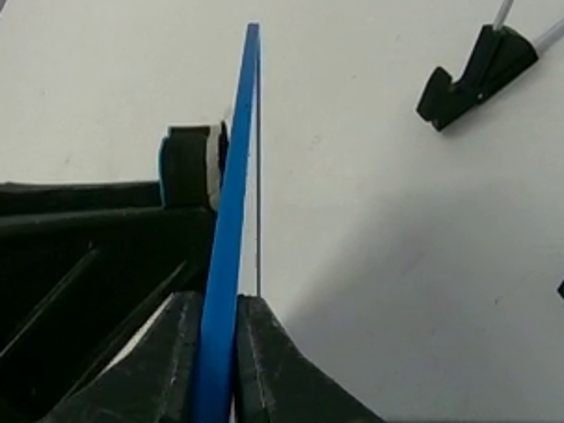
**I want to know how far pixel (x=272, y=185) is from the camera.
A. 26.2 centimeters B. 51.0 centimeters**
B

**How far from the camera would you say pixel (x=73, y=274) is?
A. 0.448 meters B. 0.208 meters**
B

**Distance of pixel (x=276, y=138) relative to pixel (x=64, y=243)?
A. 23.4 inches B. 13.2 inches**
B

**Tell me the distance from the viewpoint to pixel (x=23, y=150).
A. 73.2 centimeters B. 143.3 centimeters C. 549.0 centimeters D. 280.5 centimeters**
A

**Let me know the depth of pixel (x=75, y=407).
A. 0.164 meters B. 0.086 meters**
B

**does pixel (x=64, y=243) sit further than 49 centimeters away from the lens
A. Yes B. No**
B

